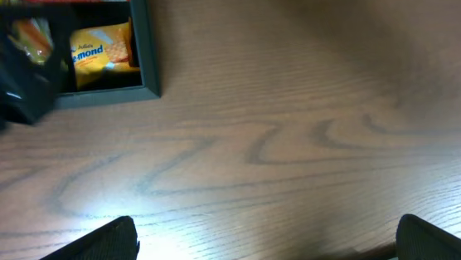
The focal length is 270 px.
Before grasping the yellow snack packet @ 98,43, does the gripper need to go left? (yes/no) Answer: Yes
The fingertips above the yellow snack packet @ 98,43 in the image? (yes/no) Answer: No
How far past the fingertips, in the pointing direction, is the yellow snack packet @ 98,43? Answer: 22.3 centimetres
